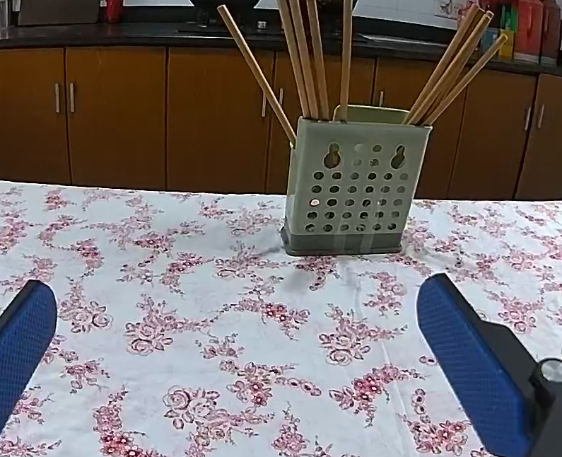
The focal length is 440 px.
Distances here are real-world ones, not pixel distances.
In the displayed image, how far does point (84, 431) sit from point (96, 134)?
1429mm

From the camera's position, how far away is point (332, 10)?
5.147 ft

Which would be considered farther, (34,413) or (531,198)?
(531,198)

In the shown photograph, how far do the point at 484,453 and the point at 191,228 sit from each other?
1.176 feet

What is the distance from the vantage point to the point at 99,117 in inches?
56.46

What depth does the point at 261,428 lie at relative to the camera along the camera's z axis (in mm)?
255

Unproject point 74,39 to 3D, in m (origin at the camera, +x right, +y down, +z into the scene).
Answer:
(-0.717, -0.641, 1.293)

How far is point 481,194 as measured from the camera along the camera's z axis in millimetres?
1806

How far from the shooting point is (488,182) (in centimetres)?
178.6

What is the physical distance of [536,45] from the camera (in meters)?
1.70

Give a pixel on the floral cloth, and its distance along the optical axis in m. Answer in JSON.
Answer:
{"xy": [210, 375], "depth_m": 0.289}

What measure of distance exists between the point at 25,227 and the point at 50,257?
0.07 metres

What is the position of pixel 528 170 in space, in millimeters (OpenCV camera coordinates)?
(1159, -220, 1790)

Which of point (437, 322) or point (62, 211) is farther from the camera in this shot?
point (62, 211)

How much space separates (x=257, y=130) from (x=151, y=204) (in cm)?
109.6

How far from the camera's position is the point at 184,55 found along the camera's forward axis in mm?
1377

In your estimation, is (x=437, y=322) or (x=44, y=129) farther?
(x=44, y=129)

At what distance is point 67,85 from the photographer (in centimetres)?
135.8
